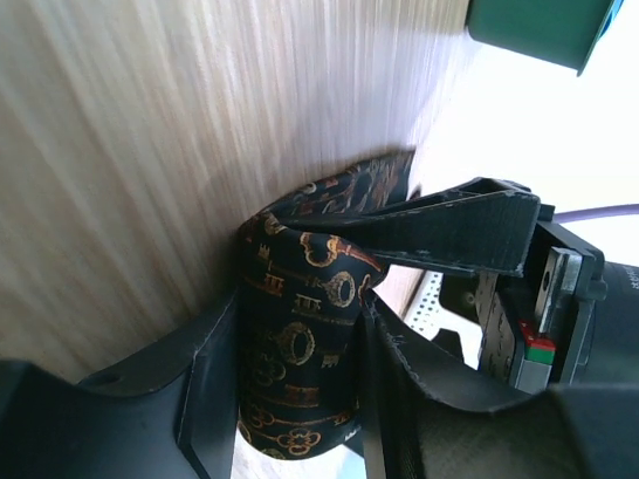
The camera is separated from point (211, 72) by 102 mm.
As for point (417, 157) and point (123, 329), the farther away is point (417, 157).
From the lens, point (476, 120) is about 593 mm away.
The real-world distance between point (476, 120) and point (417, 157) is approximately 296 mm.
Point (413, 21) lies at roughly 221 mm from the camera.
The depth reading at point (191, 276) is 125 mm.
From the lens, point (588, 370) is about 152 mm away.
